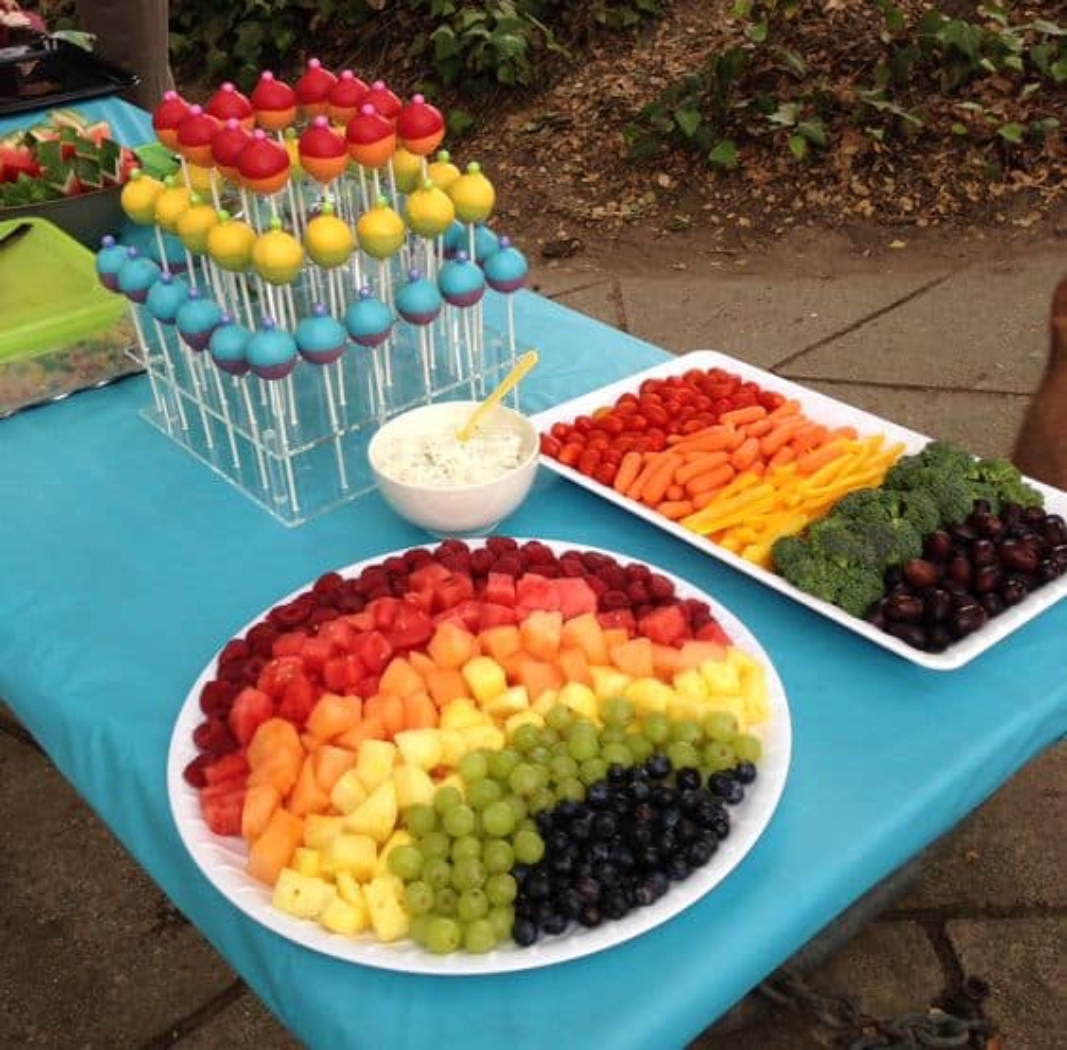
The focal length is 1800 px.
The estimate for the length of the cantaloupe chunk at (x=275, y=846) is 0.05 meters.
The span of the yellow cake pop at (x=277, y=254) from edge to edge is 0.04 meters.
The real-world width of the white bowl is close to 0.13 meters.
